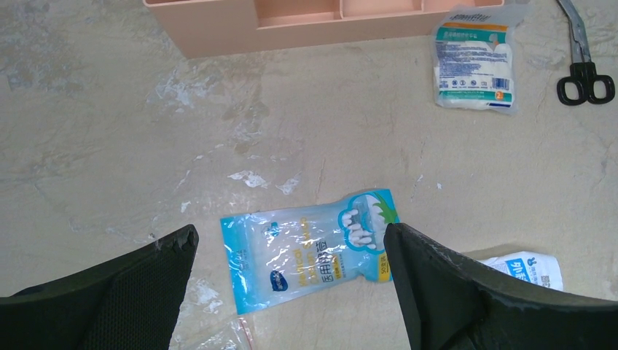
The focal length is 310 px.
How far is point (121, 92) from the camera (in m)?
0.319
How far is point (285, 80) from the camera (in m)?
0.329
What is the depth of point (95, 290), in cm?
7.8
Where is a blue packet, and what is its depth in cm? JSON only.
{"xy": [301, 249], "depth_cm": 30.1}
